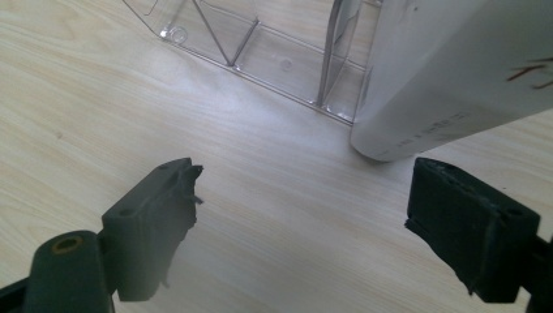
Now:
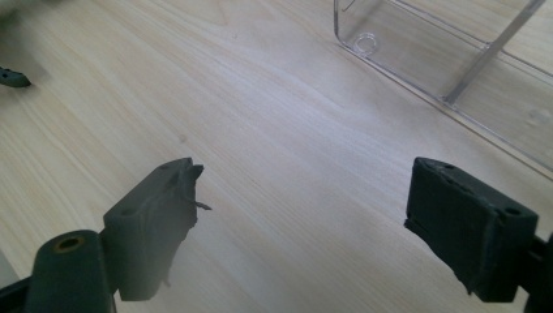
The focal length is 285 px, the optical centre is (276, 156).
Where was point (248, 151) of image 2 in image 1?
[110, 132]
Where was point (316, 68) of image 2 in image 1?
[147, 60]
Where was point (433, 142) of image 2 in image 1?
[231, 95]
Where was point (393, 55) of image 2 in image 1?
[197, 40]
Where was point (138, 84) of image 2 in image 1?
[11, 100]
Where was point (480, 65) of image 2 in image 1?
[253, 36]
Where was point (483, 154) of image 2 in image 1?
[261, 96]
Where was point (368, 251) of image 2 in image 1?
[201, 178]
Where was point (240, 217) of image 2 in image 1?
[113, 180]
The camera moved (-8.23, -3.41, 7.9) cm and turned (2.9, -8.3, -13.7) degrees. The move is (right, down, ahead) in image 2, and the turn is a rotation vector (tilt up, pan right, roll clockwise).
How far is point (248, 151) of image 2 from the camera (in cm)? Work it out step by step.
Match in image 1: (110, 132)
Lens distortion: small
Without the rotation = (110, 132) rotated by (-2.9, 8.3, 13.7) degrees = (169, 116)
Shift in x = 169 - 248 = -79 px
Pixels from centre = 169 - 276 = -107 px
Depth = (focal length · move right - pixels from centre · move ahead) / shift = (285 · (-8.23) - (-107) · 7.9) / (-79) = (-2345.55 - (-845.3)) / (-79) = -1500.25 / (-79) = 19.0 cm
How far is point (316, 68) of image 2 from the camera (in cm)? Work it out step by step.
Match in image 1: (147, 60)
Lens distortion: small
Without the rotation = (147, 60) rotated by (-2.9, 8.3, 13.7) degrees = (218, 59)
Shift in x = 218 - 316 = -98 px
Pixels from centre = 218 - 276 = -58 px
Depth = (focal length · move right - pixels from centre · move ahead) / shift = (285 · (-8.23) - (-58) · 7.9) / (-98) = (-2345.55 - (-458.2)) / (-98) = -1887.35 / (-98) = 19.3 cm
